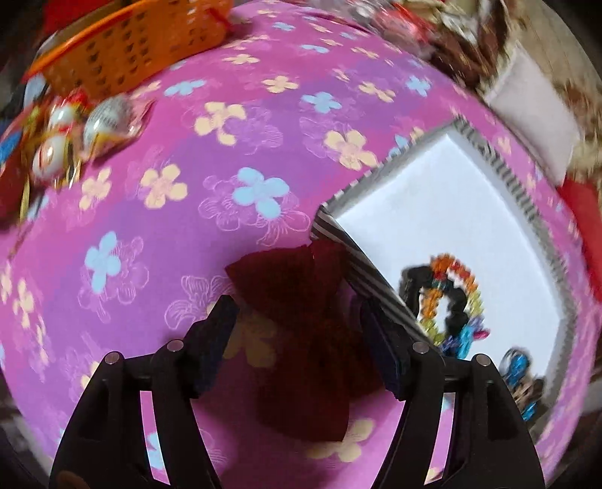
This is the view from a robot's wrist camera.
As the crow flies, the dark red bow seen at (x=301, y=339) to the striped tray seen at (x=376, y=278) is 0.053m.
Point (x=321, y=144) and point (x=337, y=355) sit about 0.152m from each other.
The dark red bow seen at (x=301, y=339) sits 0.121m from the camera.
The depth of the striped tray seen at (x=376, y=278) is 0.104m.
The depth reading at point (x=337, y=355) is 0.117m.
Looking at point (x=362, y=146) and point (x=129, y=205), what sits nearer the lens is point (x=129, y=205).
